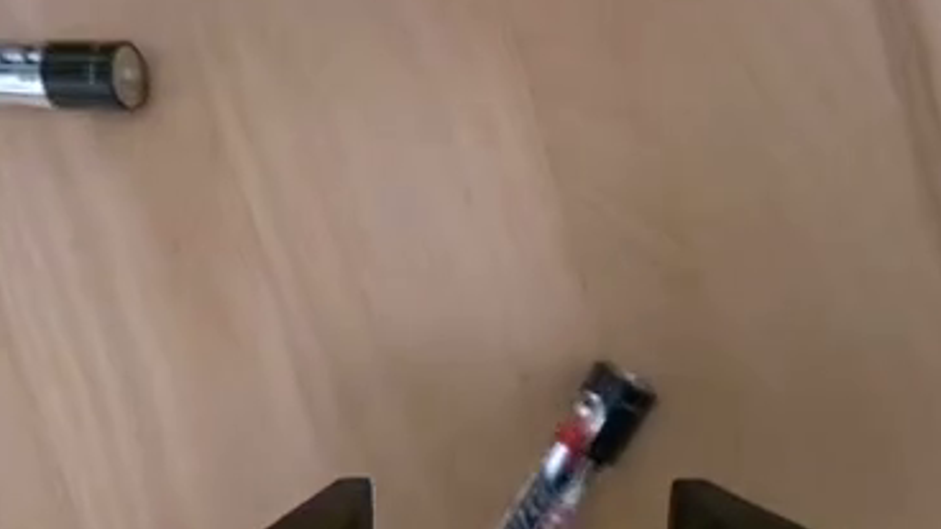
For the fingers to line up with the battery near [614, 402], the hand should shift 1.2 centimeters to the right.
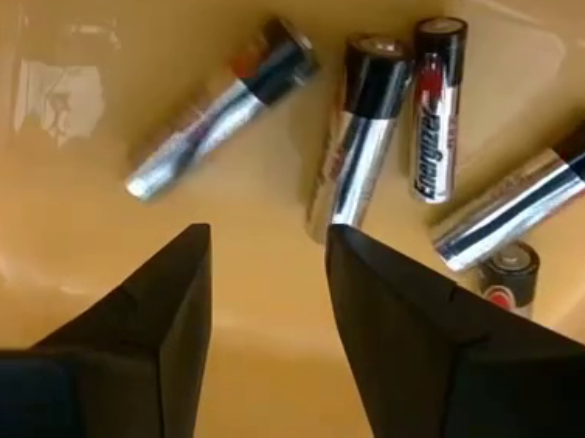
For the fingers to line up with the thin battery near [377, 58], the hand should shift 2.4 centimeters to the right.
